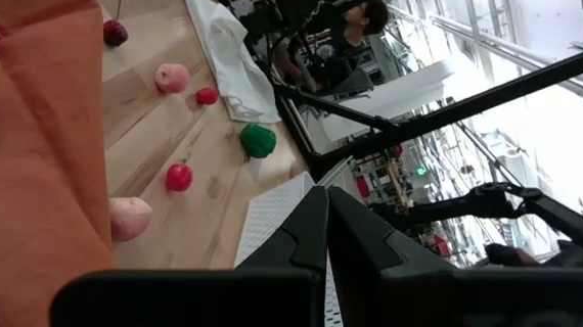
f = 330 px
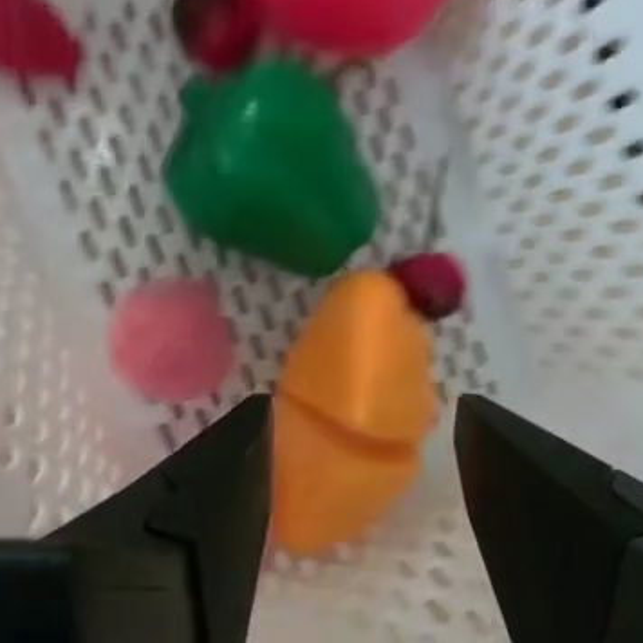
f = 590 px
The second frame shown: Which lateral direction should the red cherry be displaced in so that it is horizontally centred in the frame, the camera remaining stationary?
Left
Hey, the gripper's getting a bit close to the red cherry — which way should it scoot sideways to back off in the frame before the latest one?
Right
